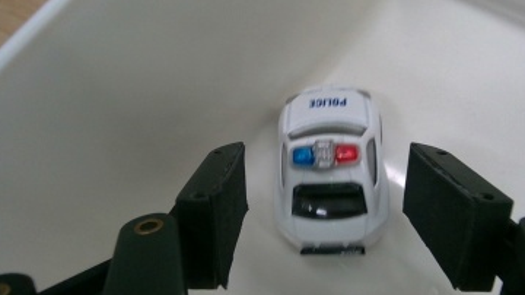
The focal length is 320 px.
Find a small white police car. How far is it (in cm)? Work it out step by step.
Pixel: (331, 190)
Edges: (331, 86), (331, 253)
Span in pixels = 253 - 86 = 167 px
Physical span ~ 6.6 cm
Distance from the camera = focal length * physical span / span in pixels = 320 * 6.6 / 167 = 12.6 cm
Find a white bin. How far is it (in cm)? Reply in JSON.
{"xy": [149, 72], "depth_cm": 8.2}
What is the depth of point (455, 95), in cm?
13.6
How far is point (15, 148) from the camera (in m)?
0.07
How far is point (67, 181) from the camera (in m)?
0.08
